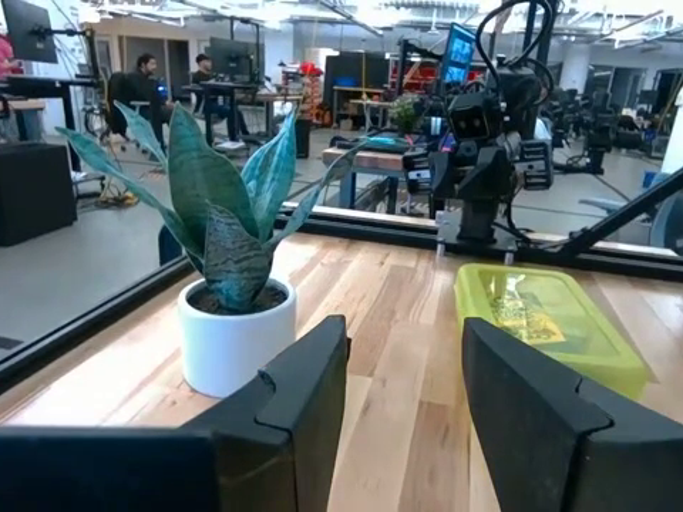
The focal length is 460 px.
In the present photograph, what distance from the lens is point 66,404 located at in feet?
1.197

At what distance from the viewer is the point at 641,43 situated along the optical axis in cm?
390.9

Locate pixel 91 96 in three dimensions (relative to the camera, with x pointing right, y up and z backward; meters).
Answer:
(-2.198, 1.415, -4.196)

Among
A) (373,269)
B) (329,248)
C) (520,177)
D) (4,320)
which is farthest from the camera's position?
(4,320)

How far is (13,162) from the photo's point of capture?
277.6cm

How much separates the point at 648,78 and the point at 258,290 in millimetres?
4839

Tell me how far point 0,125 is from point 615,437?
166.98 inches

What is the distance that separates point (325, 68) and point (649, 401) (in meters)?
4.638

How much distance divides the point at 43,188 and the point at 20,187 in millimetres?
155

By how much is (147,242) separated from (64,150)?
0.825 metres

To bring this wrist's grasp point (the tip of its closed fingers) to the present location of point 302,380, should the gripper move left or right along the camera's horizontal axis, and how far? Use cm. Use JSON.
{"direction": "left", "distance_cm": 2.3}

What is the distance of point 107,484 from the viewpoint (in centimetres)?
3.6

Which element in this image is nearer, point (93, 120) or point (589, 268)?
point (589, 268)

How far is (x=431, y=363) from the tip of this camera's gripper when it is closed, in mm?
347

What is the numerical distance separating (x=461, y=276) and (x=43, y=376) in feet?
1.334

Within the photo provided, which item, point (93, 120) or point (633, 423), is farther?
point (93, 120)

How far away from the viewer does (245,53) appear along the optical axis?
4.579 meters

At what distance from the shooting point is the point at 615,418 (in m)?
0.059

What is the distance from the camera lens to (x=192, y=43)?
462.6cm

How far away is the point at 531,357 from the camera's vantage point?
0.081 meters

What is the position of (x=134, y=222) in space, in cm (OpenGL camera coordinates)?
(-148.9, 24.2, -342.0)

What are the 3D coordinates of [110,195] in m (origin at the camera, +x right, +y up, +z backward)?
(-1.822, 0.479, -3.754)

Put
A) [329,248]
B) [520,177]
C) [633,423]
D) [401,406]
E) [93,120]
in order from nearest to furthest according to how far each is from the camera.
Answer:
[633,423] < [401,406] < [520,177] < [329,248] < [93,120]

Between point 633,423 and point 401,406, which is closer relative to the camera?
point 633,423

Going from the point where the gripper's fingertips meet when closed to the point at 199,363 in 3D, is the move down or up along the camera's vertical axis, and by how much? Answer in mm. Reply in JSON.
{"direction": "down", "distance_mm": 66}

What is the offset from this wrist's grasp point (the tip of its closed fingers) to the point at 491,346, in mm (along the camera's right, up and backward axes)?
(12, 3, 22)

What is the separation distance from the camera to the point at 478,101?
565 millimetres
